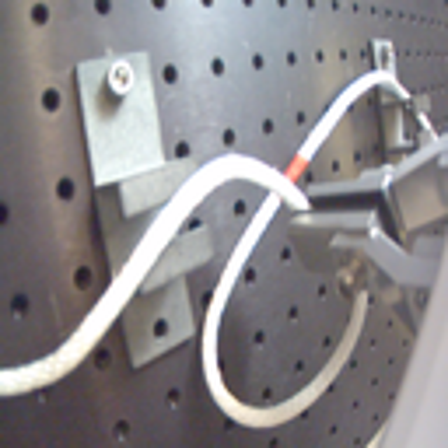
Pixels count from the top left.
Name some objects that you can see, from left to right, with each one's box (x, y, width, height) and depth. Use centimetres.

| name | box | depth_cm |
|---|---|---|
| gray metal bracket | [77, 52, 137, 316] | 13.2 |
| silver screw | [108, 60, 25, 38] | 12.6 |
| gray metal bracket | [371, 38, 59, 123] | 24.3 |

